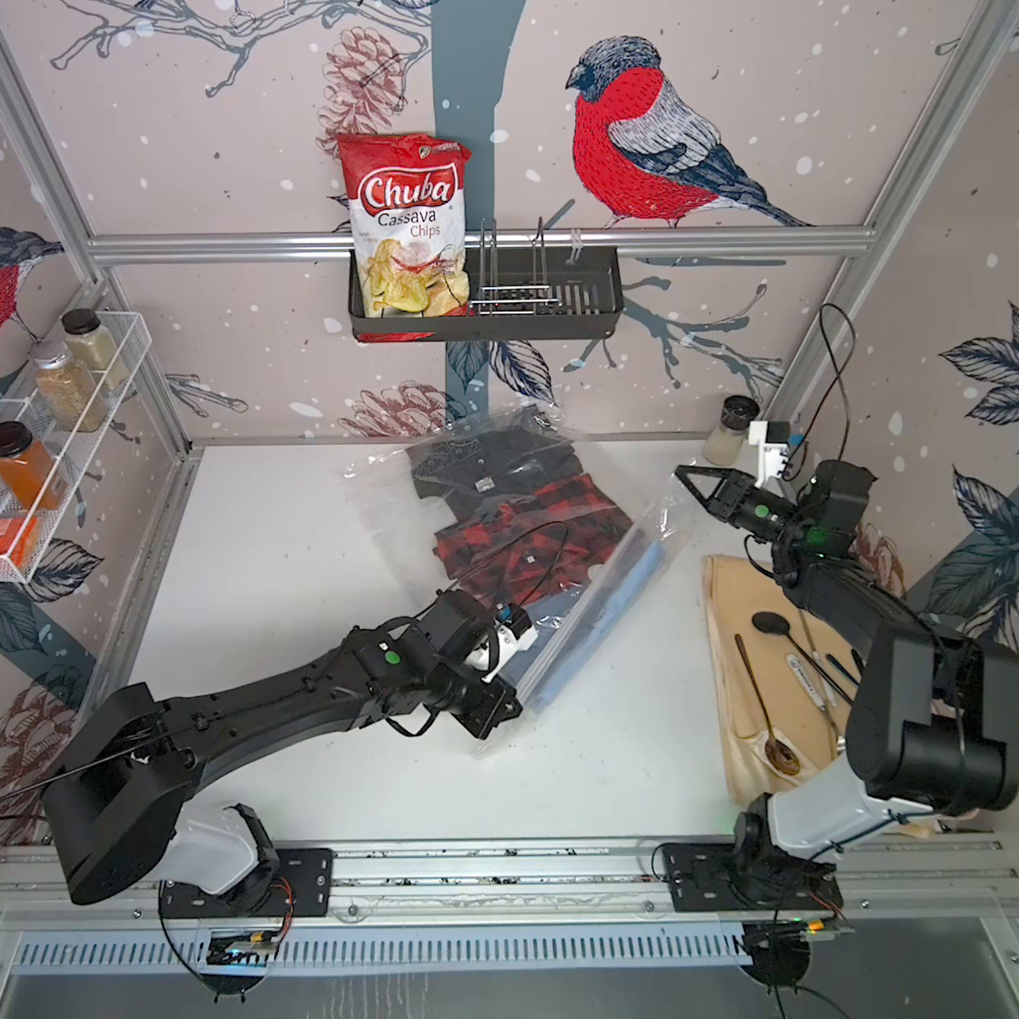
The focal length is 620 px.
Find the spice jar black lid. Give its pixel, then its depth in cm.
(78, 321), 81.5 cm
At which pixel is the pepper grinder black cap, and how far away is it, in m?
(737, 413), 1.123 m
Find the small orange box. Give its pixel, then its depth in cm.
(4, 537), 67.9 cm
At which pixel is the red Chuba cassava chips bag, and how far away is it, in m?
(406, 194), 0.830 m
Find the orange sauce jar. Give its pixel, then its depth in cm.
(19, 459), 67.2 cm
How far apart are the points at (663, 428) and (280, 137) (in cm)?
87.6
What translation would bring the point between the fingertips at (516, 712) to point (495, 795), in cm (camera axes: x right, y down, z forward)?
-2.3, 12.7, 4.4
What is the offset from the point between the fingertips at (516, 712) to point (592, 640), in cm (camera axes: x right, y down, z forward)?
10.8, -7.8, 5.0
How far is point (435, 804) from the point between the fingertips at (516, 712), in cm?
17.3
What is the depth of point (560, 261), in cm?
95.5
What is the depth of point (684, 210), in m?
0.96
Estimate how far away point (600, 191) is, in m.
0.94
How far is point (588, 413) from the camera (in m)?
1.24
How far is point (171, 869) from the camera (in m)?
0.54
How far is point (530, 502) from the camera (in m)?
1.11
